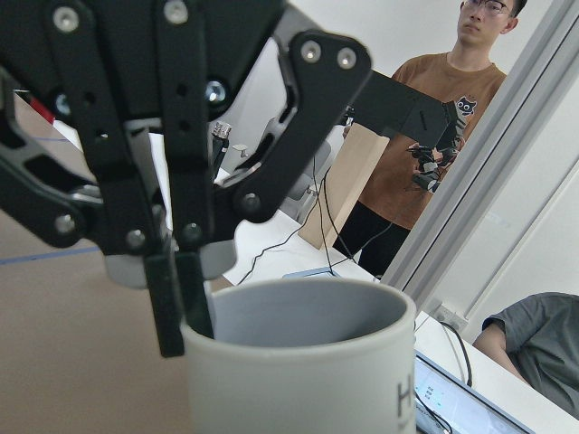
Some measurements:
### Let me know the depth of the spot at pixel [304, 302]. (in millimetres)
178

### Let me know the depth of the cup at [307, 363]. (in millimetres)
119

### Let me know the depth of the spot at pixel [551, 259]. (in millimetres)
2119

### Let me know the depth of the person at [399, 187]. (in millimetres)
1560

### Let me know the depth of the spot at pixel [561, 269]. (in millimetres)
2103

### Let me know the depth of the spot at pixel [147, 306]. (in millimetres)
581

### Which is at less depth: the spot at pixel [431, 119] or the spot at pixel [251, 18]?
spot at pixel [251, 18]

